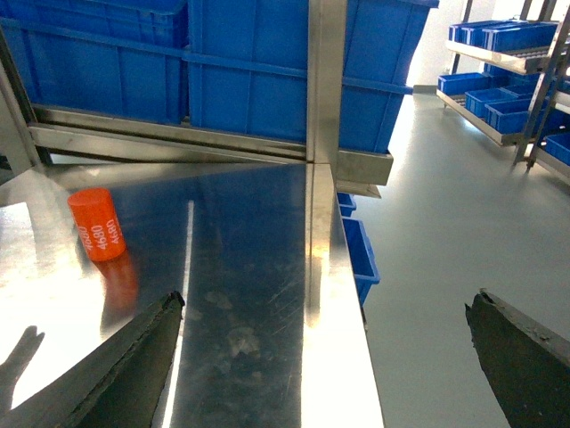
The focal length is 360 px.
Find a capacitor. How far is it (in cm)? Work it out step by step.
Pixel: (95, 226)
Endpoints: (85, 189), (111, 259)
Size in pixels = √((111 − 85)² + (259 − 189)²) = 75 px
Actual size ≈ 9.3 cm
Distance from the camera = focal length × actual size / size in pixels = 360 × 9.3 / 75 = 44.6 cm
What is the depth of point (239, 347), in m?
0.34
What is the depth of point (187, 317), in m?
0.38
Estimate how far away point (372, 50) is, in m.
0.71
